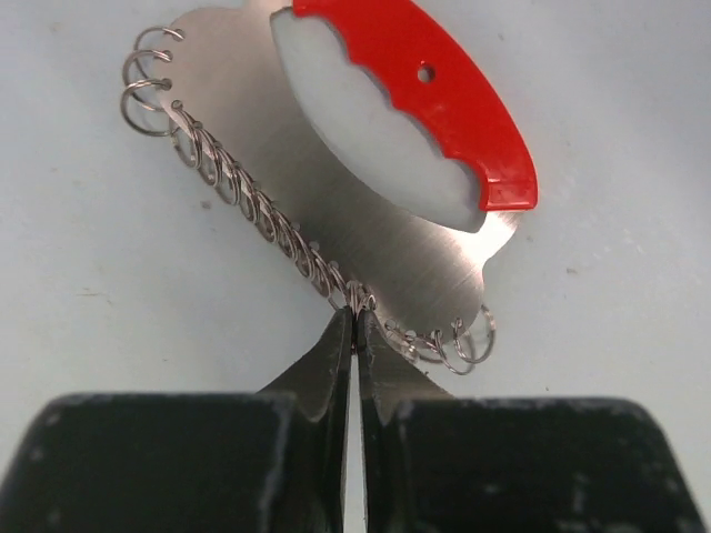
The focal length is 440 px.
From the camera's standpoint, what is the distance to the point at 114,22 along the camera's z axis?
0.161 metres

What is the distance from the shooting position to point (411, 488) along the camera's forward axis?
34 millimetres

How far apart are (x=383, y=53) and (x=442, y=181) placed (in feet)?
0.159

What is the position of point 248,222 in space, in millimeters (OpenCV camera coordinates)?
(-44, -19, 173)

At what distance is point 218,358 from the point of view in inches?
7.44

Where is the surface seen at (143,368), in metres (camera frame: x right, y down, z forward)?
(-0.098, 0.044, 0.195)

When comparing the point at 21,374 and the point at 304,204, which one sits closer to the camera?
the point at 304,204

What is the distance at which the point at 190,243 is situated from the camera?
17.8 centimetres

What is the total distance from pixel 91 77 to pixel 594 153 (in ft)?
0.624

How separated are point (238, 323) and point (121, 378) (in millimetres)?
66

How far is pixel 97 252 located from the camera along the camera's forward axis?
18.4 centimetres

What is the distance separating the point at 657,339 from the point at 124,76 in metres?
0.226

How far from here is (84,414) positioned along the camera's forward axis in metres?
0.034

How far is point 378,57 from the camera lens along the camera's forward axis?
0.148m

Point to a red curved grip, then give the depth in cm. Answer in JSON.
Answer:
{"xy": [446, 94], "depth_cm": 14.8}

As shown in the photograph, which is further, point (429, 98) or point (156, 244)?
point (156, 244)

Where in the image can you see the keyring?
(270, 218)

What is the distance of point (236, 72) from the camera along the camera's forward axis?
0.154 metres

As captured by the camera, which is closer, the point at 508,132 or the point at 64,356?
the point at 508,132
